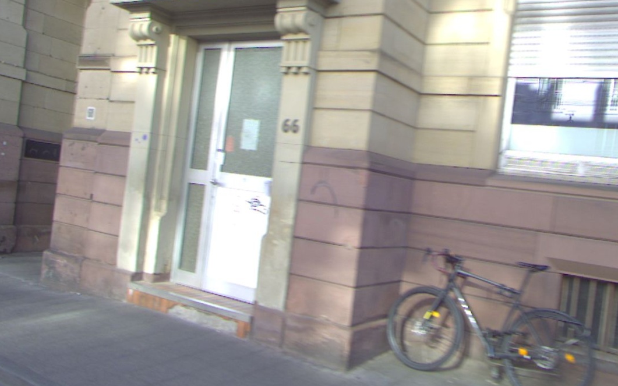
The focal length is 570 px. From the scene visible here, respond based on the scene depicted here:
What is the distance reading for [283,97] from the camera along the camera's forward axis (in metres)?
5.24

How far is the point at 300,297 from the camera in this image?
16.5 ft

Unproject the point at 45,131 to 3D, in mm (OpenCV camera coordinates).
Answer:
(-4178, -941, 9607)

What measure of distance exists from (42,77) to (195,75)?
423 centimetres

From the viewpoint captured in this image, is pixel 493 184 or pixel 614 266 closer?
pixel 614 266

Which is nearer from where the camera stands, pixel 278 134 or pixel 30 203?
pixel 278 134

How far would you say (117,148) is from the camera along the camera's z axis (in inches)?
258

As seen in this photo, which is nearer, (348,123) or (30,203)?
(348,123)

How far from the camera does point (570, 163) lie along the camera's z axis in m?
4.96

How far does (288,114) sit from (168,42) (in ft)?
6.38

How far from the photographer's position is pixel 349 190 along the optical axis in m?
4.82

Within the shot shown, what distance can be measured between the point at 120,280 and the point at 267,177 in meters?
1.99

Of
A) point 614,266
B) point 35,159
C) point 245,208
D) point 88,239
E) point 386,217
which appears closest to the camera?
point 614,266

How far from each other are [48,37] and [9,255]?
3.31 m

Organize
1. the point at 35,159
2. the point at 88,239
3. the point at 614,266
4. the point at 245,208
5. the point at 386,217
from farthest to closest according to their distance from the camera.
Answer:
the point at 35,159 → the point at 88,239 → the point at 245,208 → the point at 386,217 → the point at 614,266

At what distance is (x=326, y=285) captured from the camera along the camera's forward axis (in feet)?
16.0

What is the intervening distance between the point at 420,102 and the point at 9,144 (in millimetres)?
6517

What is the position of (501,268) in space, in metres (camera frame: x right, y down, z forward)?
(1.70, 0.64, 4.91)

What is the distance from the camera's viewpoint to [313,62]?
516cm

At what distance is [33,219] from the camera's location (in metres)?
9.53

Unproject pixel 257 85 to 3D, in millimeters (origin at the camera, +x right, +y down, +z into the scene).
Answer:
(-514, -1055, 5983)

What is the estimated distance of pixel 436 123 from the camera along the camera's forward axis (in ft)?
17.9

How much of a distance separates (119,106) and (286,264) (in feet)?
9.64
